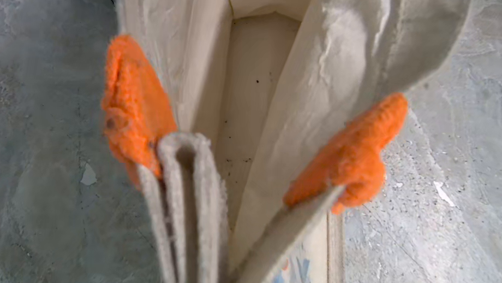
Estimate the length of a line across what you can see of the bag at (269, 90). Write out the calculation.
Actual size ~ 6.8 cm
Edges: (107, 60), (406, 116)
Apparent size = sqrt((406 - 107)**2 + (116 - 60)**2) = 304 px
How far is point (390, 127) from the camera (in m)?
0.079
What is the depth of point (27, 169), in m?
0.361
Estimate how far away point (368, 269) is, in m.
0.294
